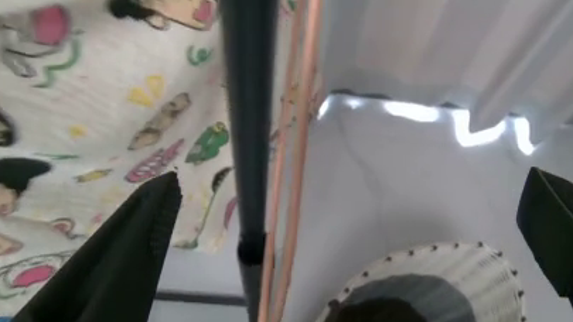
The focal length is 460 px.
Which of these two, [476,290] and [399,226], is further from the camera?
[399,226]

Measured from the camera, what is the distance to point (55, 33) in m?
0.235

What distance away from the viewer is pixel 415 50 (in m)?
1.110

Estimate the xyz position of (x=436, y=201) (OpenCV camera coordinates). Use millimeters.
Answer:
(409, 110, 1216)

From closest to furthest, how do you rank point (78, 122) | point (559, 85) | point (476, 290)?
point (78, 122)
point (476, 290)
point (559, 85)

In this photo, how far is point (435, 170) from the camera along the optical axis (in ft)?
4.104

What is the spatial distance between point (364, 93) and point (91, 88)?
43.48 inches

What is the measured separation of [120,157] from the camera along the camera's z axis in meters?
0.321

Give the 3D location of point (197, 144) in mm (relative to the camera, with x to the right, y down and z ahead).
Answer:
(-77, -13, 411)

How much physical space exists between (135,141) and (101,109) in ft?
0.151

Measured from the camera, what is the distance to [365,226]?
117.6 cm

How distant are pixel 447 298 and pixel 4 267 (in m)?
0.756

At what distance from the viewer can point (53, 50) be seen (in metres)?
0.238

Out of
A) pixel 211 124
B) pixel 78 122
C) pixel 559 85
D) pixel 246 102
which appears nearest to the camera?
pixel 246 102

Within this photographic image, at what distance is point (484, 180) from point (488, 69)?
30.9 cm

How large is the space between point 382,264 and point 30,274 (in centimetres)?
47.3

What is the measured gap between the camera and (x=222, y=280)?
1.089 m

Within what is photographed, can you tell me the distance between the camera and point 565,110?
1180 millimetres

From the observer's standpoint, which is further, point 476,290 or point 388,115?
point 388,115

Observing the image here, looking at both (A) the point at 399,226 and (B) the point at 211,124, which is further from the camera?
(A) the point at 399,226

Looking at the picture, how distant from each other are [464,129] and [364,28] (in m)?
0.458

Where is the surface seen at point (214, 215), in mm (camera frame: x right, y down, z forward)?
(-75, 58, 486)

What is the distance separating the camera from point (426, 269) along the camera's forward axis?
0.787 m
